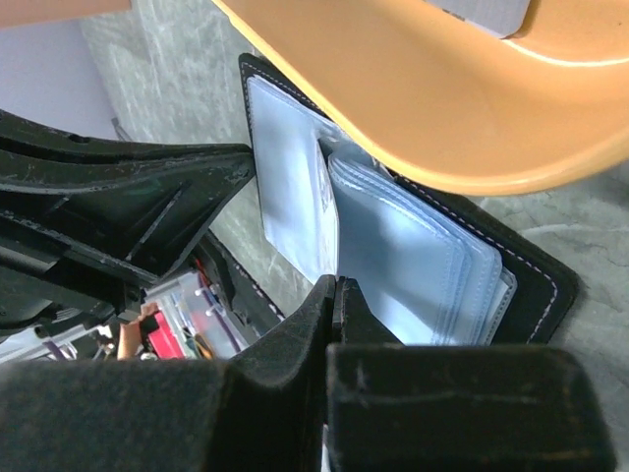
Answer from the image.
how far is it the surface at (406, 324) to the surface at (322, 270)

~5.9 cm

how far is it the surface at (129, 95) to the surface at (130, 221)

~32.5 cm

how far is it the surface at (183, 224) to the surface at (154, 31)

~15.8 cm

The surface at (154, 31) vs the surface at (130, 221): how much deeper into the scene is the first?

~8.6 cm

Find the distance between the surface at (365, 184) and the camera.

~14.3 cm

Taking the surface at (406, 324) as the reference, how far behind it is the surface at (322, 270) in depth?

~4.9 cm

